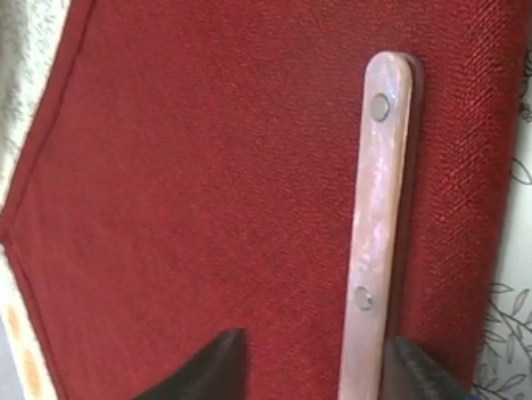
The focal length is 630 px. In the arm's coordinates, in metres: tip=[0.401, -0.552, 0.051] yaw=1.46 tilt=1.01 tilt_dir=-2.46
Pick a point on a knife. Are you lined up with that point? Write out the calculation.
Knife: at (391, 74)
Where the gripper would land if lowered straight down: (359, 334)
Offset right in the image: about 0.010 m
Offset up in the image: about 0.063 m
Image right, in the arm's axes = (cos(yaw), sin(yaw)) = (cos(1.46), sin(1.46)) = (0.111, 0.994)
Image up, in the arm's axes = (-sin(yaw), cos(yaw)) = (-0.994, 0.111)
Move = offset right * image right + offset up * image up = 0.010 * (0.111, 0.994) + 0.063 * (-0.994, 0.111) = (-0.062, 0.017) m
New position = tip + move = (0.401, -0.552) + (-0.062, 0.017) = (0.339, -0.535) m
Length of the move = sqrt((-0.062)^2 + 0.017^2) = 0.064 m
Lined up (within 0.02 m)? 0.064 >= 0.02, so no
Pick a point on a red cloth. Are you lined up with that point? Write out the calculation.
Red cloth: at (179, 206)
Where the gripper would land if lowered straight down: (359, 334)
Offset right in the image: about -0.096 m
Offset up in the image: about 0.023 m
Image right, in the arm's axes = (cos(yaw), sin(yaw)) = (cos(1.46), sin(1.46)) = (0.111, 0.994)
Image up, in the arm's axes = (-sin(yaw), cos(yaw)) = (-0.994, 0.111)
Move = offset right * image right + offset up * image up = -0.096 * (0.111, 0.994) + 0.023 * (-0.994, 0.111) = (-0.034, -0.093) m
New position = tip + move = (0.401, -0.552) + (-0.034, -0.093) = (0.367, -0.645) m
Length of the move = sqrt((-0.034)^2 + (-0.093)^2) = 0.099 m
Lined up (within 0.02 m)? 0.099 >= 0.02, so no
